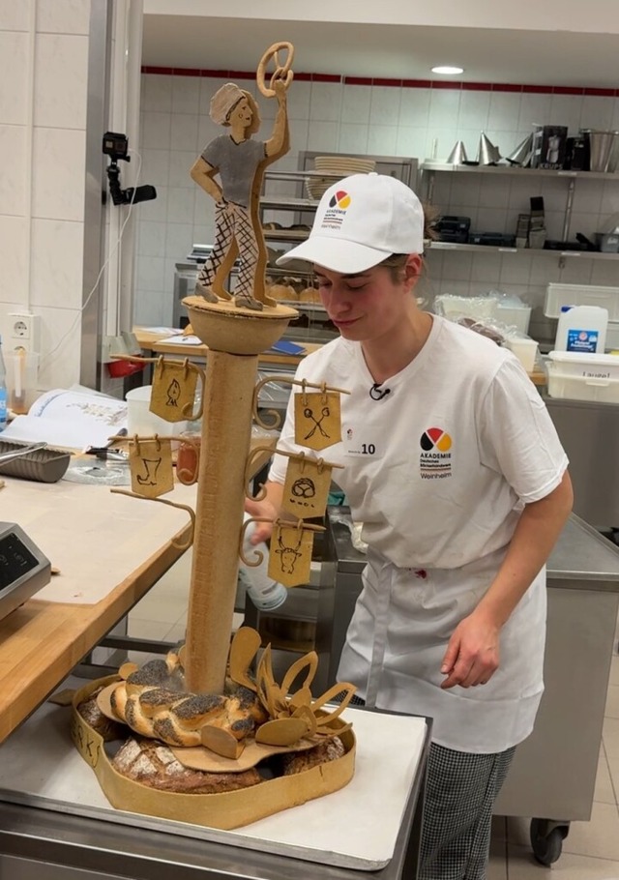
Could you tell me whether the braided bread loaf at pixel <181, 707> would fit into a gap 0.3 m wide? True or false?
true

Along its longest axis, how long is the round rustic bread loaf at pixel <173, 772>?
~0.19 m

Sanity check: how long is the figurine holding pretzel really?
~0.33 m

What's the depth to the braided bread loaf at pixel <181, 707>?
~1.81 m

